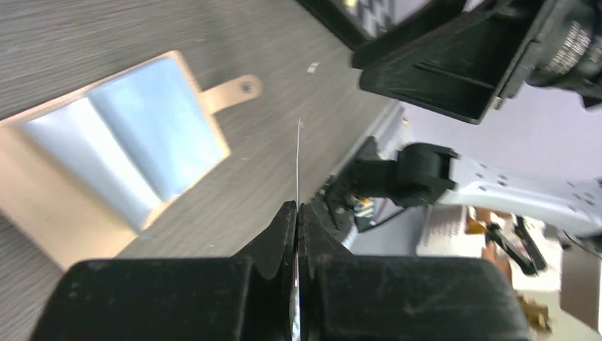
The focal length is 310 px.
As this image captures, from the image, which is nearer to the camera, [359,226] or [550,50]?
[550,50]

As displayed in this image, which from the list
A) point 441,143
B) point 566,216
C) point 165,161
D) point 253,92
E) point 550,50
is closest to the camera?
point 550,50

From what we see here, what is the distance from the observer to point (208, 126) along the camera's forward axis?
27.7cm

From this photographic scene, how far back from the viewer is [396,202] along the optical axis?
0.453m

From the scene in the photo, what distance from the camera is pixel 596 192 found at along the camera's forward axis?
15.72 inches

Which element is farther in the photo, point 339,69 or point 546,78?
point 339,69

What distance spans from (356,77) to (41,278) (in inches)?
19.69

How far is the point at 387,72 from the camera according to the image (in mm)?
195

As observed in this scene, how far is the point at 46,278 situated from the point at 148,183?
0.085 metres

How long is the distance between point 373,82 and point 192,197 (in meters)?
0.181

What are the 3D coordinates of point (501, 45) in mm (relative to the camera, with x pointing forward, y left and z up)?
(180, -119, 75)

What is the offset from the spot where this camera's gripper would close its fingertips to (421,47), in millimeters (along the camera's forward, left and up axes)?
(36, -76, 93)

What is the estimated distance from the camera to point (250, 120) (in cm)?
33.2

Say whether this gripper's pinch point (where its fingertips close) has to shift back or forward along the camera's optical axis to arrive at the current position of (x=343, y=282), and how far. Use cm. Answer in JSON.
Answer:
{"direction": "back", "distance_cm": 11.7}

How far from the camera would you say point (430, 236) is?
77.1 centimetres

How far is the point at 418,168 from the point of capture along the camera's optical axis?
16.77 inches

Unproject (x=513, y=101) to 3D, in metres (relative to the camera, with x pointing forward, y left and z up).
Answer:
(0.610, -0.427, 0.139)

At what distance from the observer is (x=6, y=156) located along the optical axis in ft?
0.569

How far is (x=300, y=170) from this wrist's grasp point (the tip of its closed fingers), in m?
0.256

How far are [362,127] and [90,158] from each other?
444 millimetres

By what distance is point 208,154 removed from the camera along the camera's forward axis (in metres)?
0.278

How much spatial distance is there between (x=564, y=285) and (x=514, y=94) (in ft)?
3.398

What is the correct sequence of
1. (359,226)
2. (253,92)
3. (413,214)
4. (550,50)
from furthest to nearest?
(413,214) → (359,226) → (253,92) → (550,50)

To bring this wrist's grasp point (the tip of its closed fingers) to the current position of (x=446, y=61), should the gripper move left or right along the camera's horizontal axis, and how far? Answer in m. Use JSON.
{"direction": "right", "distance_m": 0.094}

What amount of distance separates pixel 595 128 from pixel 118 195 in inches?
29.94

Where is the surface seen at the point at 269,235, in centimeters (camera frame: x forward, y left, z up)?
(10.0, 1.0, -2.1)

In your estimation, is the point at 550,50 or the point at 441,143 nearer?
the point at 550,50
